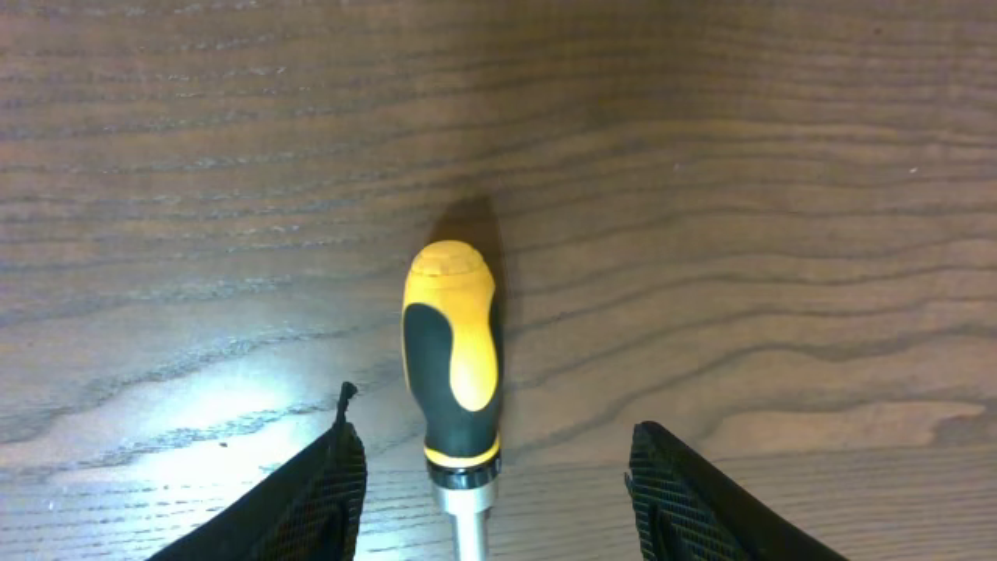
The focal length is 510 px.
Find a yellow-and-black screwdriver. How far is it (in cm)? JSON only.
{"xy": [452, 334], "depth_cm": 13.9}
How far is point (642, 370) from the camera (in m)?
0.183
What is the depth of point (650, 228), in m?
0.173
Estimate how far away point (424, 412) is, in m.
0.150
